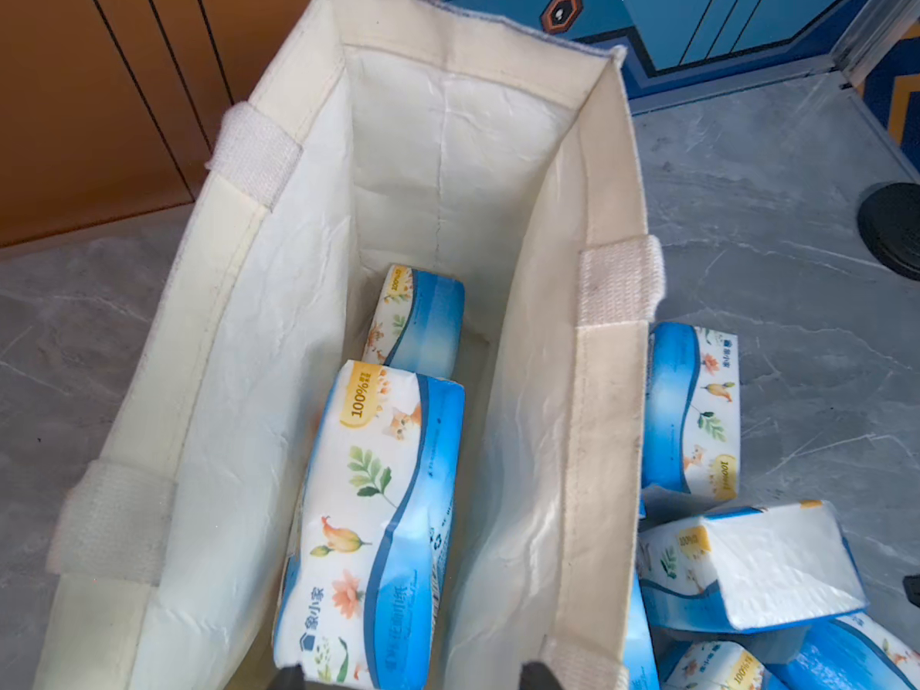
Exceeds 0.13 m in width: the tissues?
no
